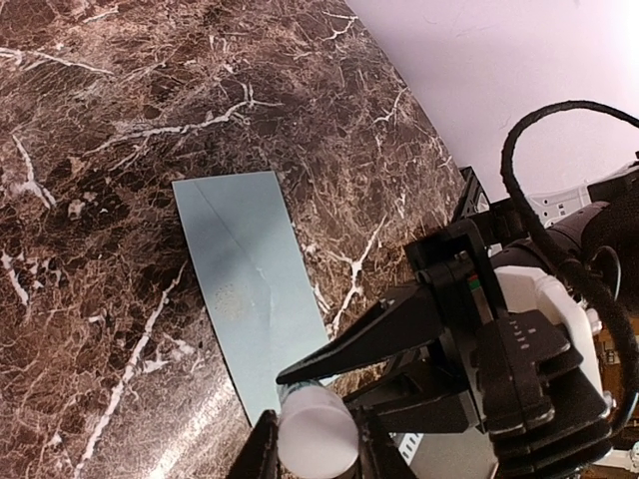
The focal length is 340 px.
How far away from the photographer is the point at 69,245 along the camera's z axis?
8.05 inches

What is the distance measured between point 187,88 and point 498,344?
0.331 m

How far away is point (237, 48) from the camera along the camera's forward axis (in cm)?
35.3

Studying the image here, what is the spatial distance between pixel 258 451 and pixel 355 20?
0.693 metres

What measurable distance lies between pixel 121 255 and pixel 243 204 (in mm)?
121

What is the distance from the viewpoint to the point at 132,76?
0.860ft

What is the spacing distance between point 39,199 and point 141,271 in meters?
0.098

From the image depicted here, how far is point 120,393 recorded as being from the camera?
20.3 centimetres

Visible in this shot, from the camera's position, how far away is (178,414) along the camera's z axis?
225mm

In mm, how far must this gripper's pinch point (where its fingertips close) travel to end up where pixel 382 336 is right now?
48

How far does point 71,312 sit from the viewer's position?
0.196 metres

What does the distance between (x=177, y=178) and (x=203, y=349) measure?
0.144 m

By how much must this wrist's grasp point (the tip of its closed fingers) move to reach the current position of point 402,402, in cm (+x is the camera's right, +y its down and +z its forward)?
(3.7, 1.6, 4.1)

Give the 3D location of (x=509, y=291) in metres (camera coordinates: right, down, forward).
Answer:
(0.076, 0.019, 0.115)

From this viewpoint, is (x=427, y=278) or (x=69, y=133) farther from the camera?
(x=69, y=133)

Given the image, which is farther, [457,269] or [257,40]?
[257,40]

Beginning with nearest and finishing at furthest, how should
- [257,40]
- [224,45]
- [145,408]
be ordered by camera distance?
1. [145,408]
2. [224,45]
3. [257,40]

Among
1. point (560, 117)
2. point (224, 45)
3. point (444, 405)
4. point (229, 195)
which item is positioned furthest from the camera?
point (560, 117)

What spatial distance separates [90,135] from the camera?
0.751 feet

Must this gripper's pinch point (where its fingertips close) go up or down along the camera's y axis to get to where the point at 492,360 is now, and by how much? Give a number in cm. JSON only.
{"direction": "up", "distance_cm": 2.8}

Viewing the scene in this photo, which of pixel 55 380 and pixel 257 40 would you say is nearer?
pixel 55 380

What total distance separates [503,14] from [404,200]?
0.432 meters

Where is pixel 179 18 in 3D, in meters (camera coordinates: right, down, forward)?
(-0.147, -0.248, 0.308)

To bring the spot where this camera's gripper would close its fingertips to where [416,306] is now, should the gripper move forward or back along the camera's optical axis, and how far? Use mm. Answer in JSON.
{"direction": "forward", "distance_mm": 35}

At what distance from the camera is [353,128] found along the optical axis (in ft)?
1.490

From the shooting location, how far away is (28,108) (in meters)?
0.195

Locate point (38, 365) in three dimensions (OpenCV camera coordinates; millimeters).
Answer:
(-184, 84, 170)
